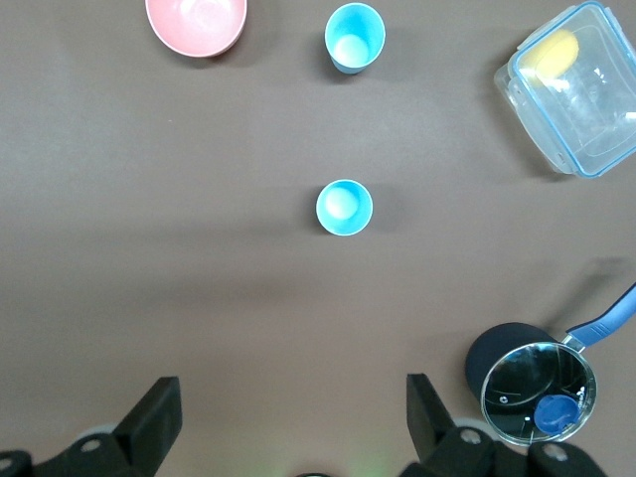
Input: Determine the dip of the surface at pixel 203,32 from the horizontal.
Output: around 10 degrees
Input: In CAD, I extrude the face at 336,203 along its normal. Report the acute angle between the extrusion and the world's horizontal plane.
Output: around 81 degrees
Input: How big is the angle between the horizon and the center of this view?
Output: around 80 degrees
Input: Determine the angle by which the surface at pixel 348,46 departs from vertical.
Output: around 87 degrees
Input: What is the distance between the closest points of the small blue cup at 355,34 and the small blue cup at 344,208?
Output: around 143 mm
